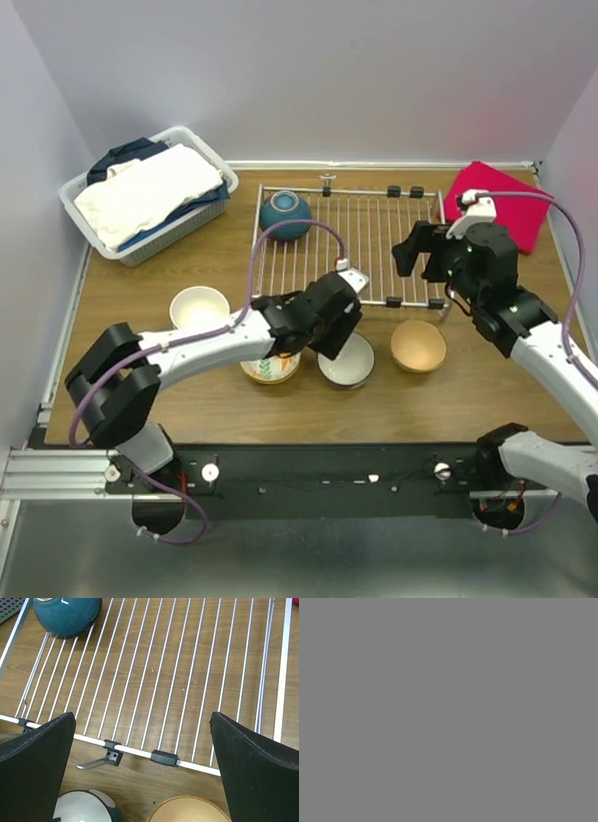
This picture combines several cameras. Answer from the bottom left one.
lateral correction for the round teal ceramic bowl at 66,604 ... Left
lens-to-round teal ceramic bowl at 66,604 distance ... 37.7 cm
